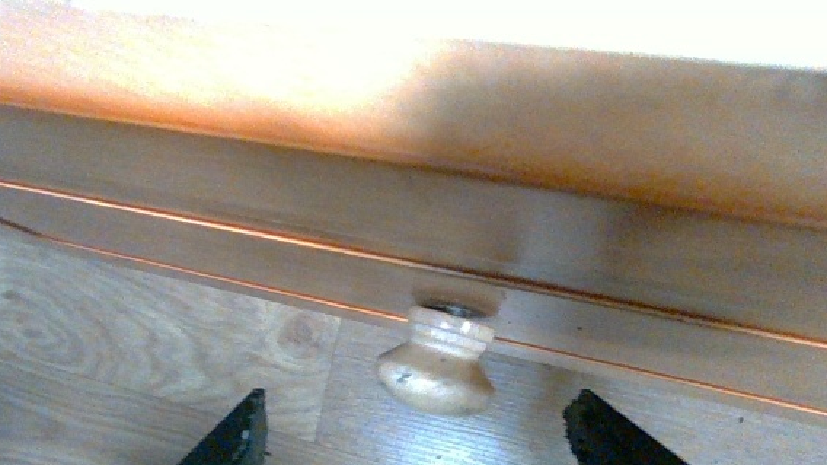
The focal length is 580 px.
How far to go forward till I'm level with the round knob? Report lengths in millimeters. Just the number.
15

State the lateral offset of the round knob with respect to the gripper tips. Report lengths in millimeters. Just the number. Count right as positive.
7

